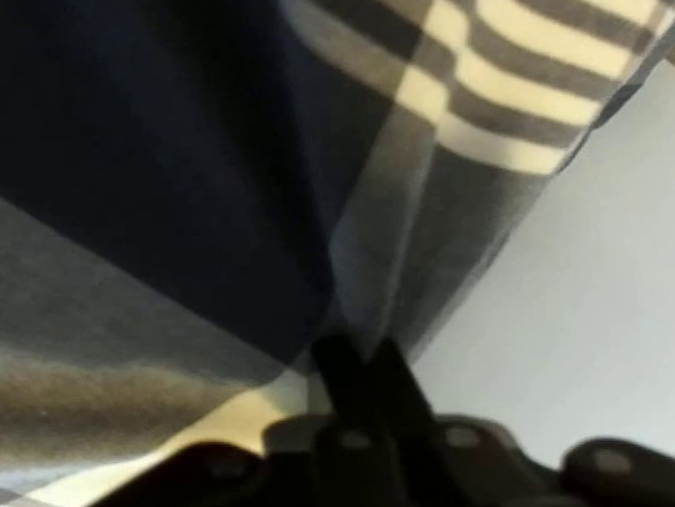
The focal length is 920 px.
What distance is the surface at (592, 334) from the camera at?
It's 123.8 cm away.

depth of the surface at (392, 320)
I'd say 17.3 cm.

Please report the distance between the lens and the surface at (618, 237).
It's about 120.8 cm away.

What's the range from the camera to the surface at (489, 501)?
Depth: 11.3 cm.

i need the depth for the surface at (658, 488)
The depth is 12.1 cm.

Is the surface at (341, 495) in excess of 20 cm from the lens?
No

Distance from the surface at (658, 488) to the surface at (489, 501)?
I'd say 2.3 cm.

